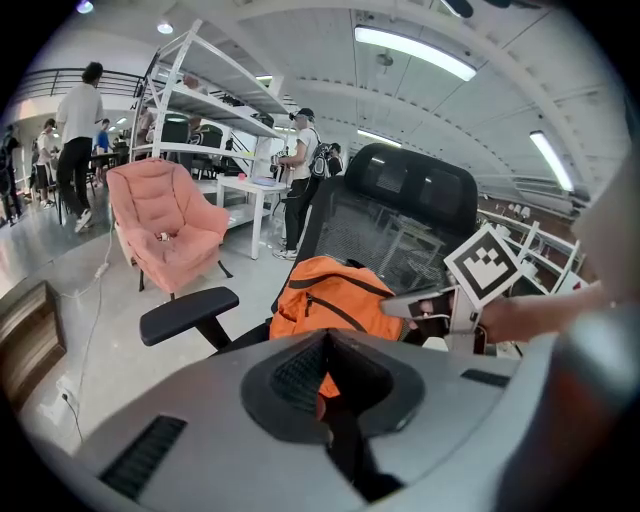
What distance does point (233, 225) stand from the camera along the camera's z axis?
5.867 ft

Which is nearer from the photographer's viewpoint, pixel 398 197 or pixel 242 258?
pixel 398 197

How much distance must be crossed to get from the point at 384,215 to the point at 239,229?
2.153 m

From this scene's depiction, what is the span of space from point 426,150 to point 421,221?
465.5 centimetres

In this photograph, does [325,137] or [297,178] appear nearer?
[297,178]

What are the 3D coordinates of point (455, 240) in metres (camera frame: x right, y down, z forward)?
(0.378, -0.037, 0.341)

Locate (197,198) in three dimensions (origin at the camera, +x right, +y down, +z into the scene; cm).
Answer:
(-94.2, -42.2, 92.2)

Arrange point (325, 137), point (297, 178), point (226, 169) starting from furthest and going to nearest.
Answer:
point (325, 137) > point (226, 169) > point (297, 178)

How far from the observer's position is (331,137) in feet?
13.551

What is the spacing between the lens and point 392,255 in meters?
0.413

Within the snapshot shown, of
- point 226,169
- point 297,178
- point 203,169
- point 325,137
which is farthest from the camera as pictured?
point 325,137

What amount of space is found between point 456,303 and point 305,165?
1628mm

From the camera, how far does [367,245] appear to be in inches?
17.09

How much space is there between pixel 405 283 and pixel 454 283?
0.301 metres

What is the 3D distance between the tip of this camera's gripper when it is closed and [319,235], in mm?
381

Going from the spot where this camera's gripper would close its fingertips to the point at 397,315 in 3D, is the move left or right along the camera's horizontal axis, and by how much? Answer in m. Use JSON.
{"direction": "right", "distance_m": 0.102}

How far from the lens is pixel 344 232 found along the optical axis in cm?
45.2

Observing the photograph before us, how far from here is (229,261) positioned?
54.97 inches

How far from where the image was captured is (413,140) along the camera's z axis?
3004 millimetres

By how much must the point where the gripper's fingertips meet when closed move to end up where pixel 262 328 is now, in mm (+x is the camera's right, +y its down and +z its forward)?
(-205, 198, 347)

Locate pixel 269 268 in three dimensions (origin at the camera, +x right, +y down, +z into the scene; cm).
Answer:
(-53.5, 15.4, 151.2)

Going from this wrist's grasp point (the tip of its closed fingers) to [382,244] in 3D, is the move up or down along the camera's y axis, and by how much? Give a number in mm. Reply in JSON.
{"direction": "up", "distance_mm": 80}

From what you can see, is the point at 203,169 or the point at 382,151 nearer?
the point at 382,151

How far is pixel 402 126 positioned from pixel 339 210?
12.983ft

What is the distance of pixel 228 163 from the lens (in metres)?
3.597

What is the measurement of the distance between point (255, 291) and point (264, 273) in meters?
0.258

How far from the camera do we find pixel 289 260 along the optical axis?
5.732 ft
